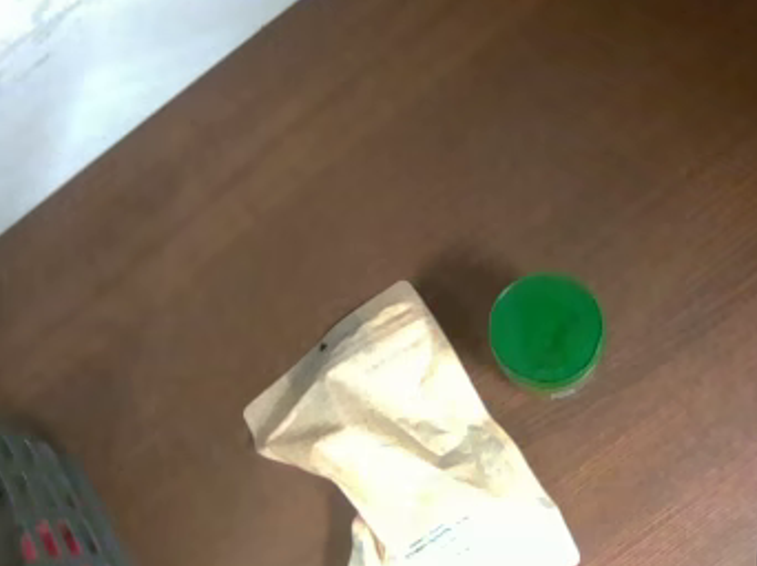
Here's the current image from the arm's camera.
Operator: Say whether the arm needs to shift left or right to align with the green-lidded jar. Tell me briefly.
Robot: In the photo, the green-lidded jar is found to the right of the gripper.
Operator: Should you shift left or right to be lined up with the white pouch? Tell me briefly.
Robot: The side of the gripper that the white pouch is on is the left.
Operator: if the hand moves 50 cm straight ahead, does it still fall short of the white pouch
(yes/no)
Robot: No.
